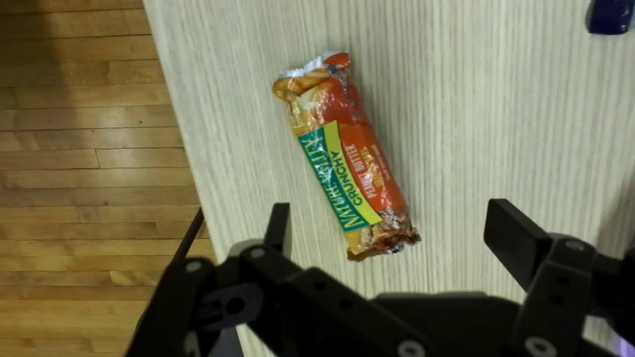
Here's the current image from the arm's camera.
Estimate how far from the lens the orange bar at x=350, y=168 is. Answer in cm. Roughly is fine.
21 cm
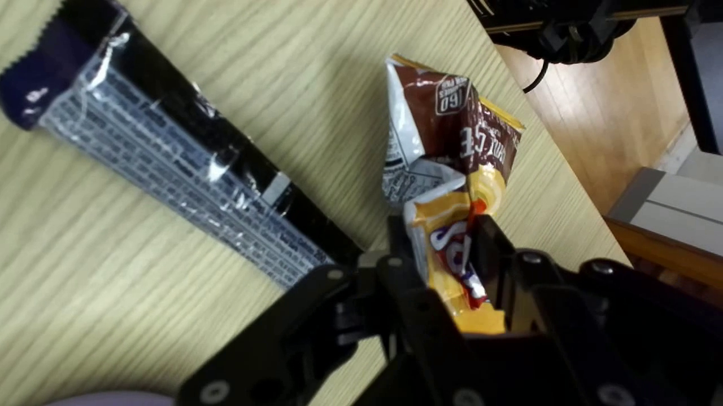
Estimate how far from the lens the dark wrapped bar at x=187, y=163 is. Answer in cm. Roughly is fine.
14 cm
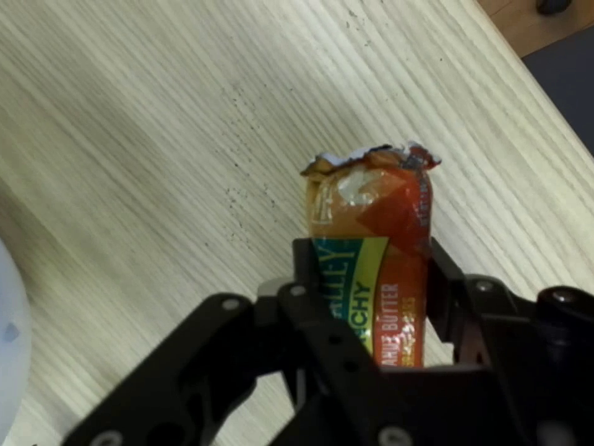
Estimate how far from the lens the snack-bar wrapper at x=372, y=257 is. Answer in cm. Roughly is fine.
15 cm
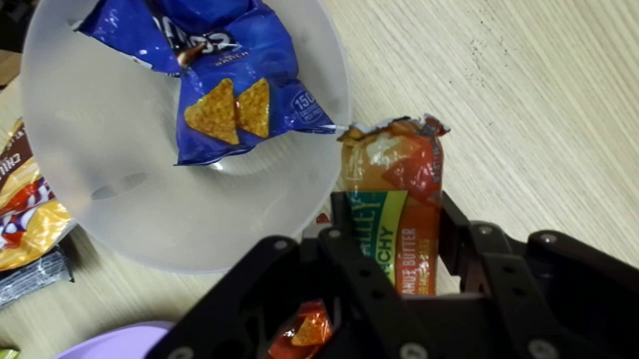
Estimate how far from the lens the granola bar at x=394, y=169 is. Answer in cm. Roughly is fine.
15 cm
